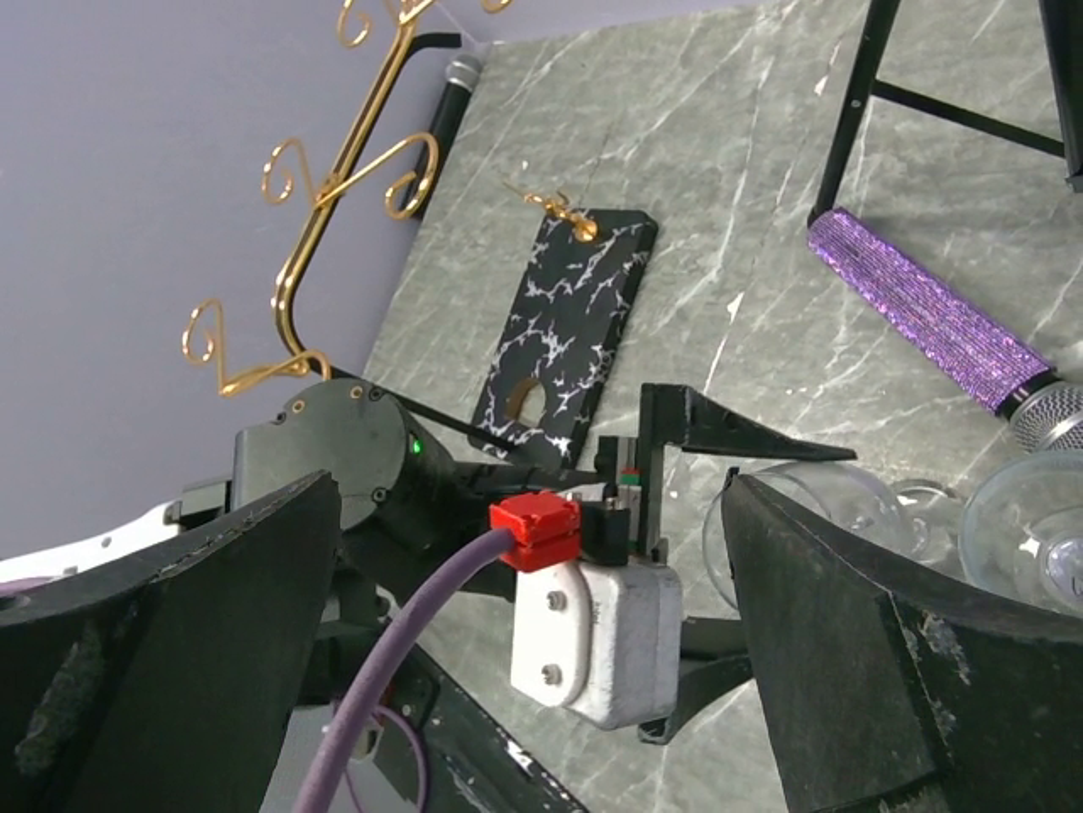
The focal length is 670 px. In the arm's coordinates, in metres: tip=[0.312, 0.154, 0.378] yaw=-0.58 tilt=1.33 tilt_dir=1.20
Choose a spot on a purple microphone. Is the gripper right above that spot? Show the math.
Purple microphone: at (990, 363)
Where the gripper would land: (627, 513)
Gap right in the picture ≈ 0.063 m
Gap up in the picture ≈ 0.126 m
Picture right, in the arm's axes = (cos(yaw), sin(yaw)) = (cos(-0.58), sin(-0.58)) = (0.836, -0.548)
Picture up, in the arm's axes = (-sin(yaw), cos(yaw)) = (0.548, 0.836)
Move = gap right × picture right + gap up × picture up = 0.063 × (0.836, -0.548) + 0.126 × (0.548, 0.836) = (0.122, 0.071) m
New position = tip + move = (0.312, 0.154) + (0.122, 0.071) = (0.434, 0.225) m
Length of the move = √(0.122² + 0.071²) = 0.141 m
Lined up (within 0.02 m)? 0.141 ≥ 0.02, so no
